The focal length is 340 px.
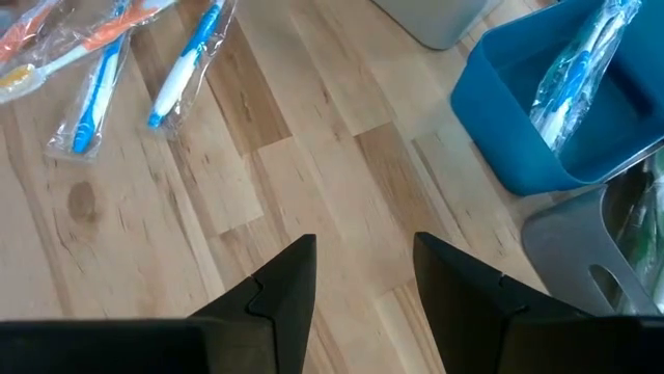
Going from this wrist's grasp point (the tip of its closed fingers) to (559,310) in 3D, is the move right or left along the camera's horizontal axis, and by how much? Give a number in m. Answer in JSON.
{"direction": "right", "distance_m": 0.029}

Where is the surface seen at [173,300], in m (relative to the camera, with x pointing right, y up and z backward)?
(-0.106, -0.073, -0.216)

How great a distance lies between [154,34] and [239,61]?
72 mm

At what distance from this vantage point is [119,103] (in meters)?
0.249

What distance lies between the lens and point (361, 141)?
26.9cm

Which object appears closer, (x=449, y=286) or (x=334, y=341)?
(x=449, y=286)

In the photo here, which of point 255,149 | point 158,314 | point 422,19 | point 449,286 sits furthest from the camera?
point 422,19

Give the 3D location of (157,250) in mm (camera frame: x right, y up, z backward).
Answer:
(-121, -43, -223)

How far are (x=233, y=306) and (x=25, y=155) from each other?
0.861 ft

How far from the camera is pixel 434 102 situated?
11.43 inches

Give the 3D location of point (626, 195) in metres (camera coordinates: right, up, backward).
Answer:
(0.251, -0.008, -0.290)

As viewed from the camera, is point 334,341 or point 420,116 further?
point 420,116

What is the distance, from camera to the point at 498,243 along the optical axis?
260 mm

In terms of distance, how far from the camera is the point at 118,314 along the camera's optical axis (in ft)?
0.685

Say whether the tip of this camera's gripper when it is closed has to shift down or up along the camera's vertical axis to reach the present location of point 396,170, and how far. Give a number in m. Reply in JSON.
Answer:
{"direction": "up", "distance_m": 0.031}

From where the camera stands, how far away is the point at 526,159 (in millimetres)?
239

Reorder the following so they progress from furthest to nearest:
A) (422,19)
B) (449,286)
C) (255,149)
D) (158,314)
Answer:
(422,19) → (255,149) → (158,314) → (449,286)

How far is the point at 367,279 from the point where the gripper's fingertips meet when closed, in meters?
0.137

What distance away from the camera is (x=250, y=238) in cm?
23.4

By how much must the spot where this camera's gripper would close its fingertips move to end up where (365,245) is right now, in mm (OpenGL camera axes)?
(9, -24, -135)

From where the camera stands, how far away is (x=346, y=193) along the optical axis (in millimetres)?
254

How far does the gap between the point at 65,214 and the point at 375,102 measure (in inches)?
9.39

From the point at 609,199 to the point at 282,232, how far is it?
10.98 inches

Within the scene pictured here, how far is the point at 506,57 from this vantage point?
29.5 centimetres

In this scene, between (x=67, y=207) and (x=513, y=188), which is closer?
(x=67, y=207)

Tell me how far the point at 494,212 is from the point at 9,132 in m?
0.361
